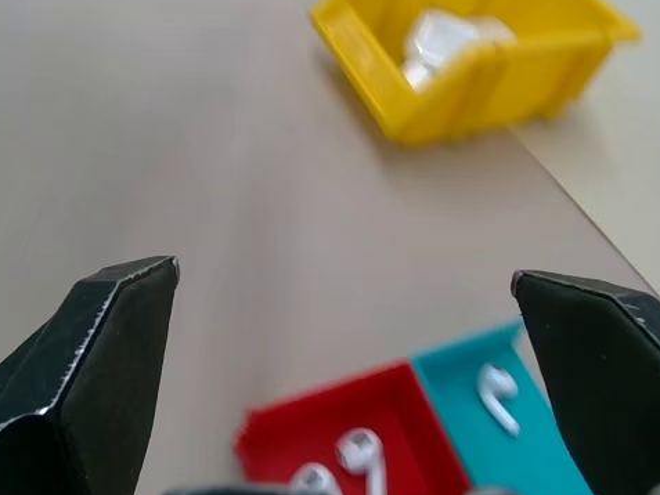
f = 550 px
Estimate the distance between the camera and the spot at pixel <143, 441>.
approximately 0.076 m
Estimate the camera's range to the spot at pixel <601, 397>.
approximately 0.076 m
Along the viewing direction, how far away is the spot at pixel <400, 119>?
approximately 0.308 m
